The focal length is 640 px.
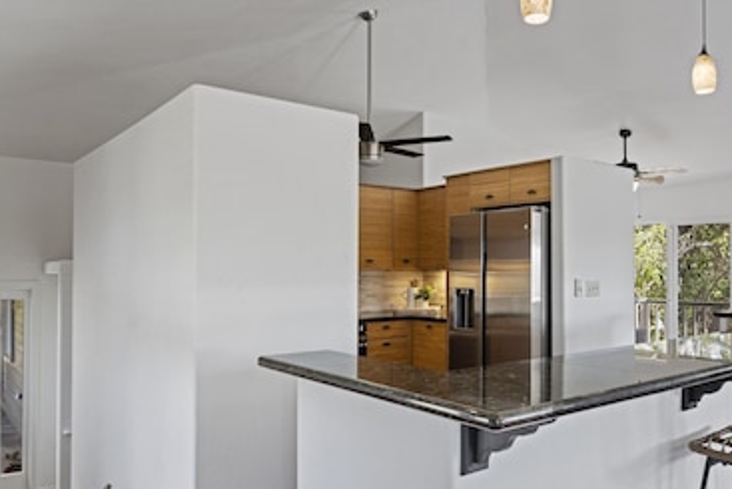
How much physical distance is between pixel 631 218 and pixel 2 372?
5.88 metres

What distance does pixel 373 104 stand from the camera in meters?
6.29

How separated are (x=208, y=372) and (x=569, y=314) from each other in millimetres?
2543

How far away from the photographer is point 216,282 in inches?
116

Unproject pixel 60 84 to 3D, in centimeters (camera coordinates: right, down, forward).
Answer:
(-190, -100, 457)

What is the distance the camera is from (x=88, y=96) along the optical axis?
4.85 m

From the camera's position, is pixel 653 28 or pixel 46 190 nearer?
pixel 653 28

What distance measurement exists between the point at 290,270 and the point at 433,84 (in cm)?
340

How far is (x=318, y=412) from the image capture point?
6.92ft

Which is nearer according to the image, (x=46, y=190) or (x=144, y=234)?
(x=144, y=234)

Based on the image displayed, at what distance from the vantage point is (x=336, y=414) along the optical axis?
2017 mm

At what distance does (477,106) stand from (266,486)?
4584 millimetres

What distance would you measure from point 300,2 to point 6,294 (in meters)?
4.27

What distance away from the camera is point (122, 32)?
370cm

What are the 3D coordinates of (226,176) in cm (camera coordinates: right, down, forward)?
(-59, -29, 299)

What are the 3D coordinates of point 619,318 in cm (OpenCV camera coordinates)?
(195, 57, 467)

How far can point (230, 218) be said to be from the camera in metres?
3.00

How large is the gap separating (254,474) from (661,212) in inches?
253

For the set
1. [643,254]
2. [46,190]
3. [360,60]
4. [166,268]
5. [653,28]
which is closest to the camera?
[166,268]

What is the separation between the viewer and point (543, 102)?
19.1ft

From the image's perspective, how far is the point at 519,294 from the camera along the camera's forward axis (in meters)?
4.52

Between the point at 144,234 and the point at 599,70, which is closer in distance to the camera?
the point at 144,234

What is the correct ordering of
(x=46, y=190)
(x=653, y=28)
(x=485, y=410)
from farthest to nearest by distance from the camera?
(x=46, y=190) > (x=653, y=28) > (x=485, y=410)
